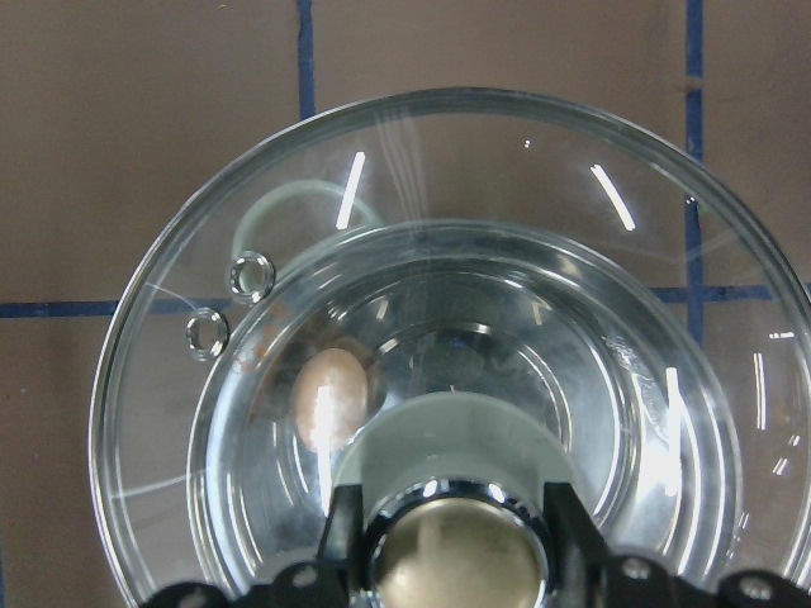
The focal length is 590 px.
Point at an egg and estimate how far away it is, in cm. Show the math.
Location: (331, 386)
Endpoints: (330, 348), (330, 451)
Apparent span = 451 - 348 = 103 px
Real span ≈ 5.1 cm
Distance = focal length × real span / apparent span = 590 × 5.1 / 103 = 29.2 cm
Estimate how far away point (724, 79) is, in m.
0.358
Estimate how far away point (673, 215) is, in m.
0.348
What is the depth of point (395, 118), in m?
0.202
